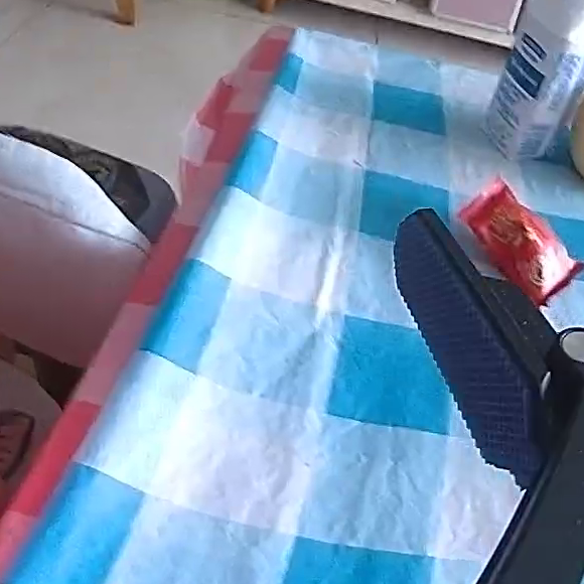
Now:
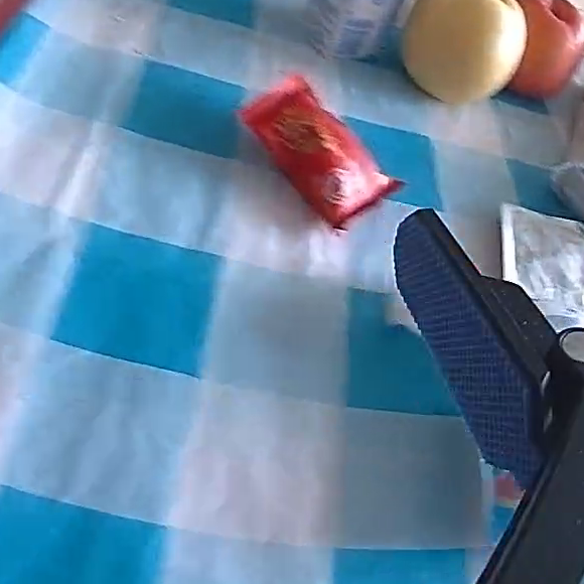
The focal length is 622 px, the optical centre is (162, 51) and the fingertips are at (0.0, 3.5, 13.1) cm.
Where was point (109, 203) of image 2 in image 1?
[359, 298]
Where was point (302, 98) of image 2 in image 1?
[505, 197]
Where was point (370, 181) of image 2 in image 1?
[562, 265]
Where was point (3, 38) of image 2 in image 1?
[243, 154]
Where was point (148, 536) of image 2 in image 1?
[418, 566]
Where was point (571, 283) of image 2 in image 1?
out of view
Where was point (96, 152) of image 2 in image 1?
[341, 254]
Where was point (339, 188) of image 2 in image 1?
[541, 272]
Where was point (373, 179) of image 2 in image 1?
[564, 263]
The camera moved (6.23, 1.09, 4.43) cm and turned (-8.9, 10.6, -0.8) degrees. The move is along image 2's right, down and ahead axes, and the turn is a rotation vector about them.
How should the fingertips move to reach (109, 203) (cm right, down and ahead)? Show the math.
Match in image 1: (359, 298)
Lens distortion: too large to triangulate
Estimated depth ≈ 25.5 cm
Right of the camera ≈ -2.3 cm
Down from the camera ≈ 6.4 cm
Offset = (right, down, depth) − fingertips = (-2.3, 6.4, 25.5) − (0.0, 3.5, 13.1) = (-2.3, 2.9, 12.4) cm
Between the fingers? no
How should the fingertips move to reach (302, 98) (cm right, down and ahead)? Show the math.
Match in image 1: (505, 197)
Lens distortion: too large to triangulate
Estimated depth ≈ 29.1 cm
Right of the camera ≈ 6.7 cm
Down from the camera ≈ 2.2 cm
Offset = (right, down, depth) − fingertips = (6.7, 2.2, 29.1) − (0.0, 3.5, 13.1) = (6.7, -1.3, 16.0) cm
Between the fingers? no
